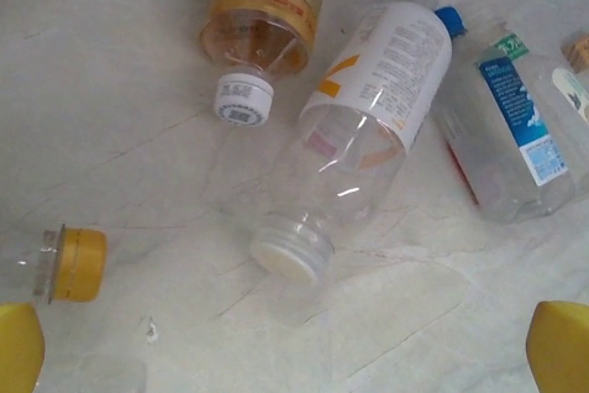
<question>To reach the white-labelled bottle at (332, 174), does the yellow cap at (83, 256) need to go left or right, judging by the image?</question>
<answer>right</answer>
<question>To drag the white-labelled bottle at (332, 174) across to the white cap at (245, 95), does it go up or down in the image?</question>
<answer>up</answer>
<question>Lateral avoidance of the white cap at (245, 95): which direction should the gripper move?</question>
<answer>right</answer>
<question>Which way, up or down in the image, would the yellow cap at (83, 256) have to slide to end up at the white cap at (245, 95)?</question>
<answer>up</answer>
